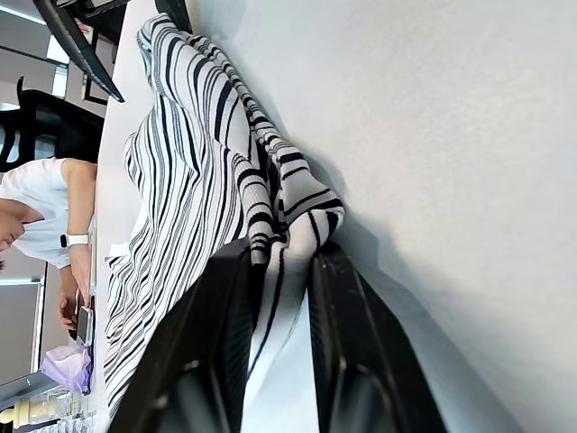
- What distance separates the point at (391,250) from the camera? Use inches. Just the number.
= 3.1
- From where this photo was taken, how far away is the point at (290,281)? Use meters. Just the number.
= 0.082
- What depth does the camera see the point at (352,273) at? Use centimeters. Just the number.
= 7.2
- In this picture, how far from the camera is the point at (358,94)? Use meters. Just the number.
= 0.091
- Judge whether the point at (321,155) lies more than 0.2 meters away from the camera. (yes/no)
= No
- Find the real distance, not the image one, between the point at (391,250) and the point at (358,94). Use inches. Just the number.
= 2.1
